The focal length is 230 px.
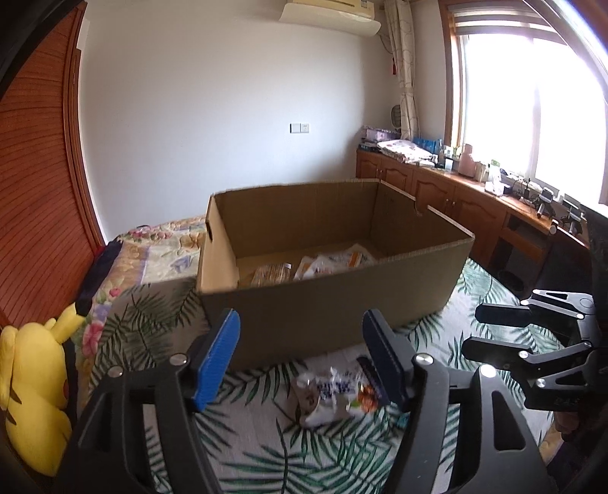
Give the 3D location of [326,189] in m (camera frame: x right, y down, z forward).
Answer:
(0.041, -0.106, 0.383)

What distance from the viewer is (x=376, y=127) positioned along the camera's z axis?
198.8cm

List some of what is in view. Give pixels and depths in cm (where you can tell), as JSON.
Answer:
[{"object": "open cardboard box", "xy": [330, 307], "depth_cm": 19.5}, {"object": "yellow plush toy", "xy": [35, 387]}, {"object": "bed cover", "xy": [304, 456]}]

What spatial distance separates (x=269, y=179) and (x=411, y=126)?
52.49 inches

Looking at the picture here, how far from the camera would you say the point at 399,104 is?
6.097ft

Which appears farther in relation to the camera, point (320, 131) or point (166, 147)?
point (320, 131)

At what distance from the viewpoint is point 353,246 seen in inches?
16.51

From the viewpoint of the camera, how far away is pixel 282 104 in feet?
5.361

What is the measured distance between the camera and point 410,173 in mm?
1506

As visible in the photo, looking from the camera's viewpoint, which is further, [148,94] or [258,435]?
[148,94]

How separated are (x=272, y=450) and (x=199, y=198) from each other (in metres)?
1.964

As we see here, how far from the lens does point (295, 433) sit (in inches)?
6.45

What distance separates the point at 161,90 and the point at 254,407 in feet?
6.584

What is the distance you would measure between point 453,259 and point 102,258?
113.4cm

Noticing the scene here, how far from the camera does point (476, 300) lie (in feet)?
0.979

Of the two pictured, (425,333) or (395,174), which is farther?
(395,174)

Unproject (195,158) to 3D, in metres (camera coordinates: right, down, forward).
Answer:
(-0.855, -0.751, 1.624)

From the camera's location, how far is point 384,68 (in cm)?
165.8
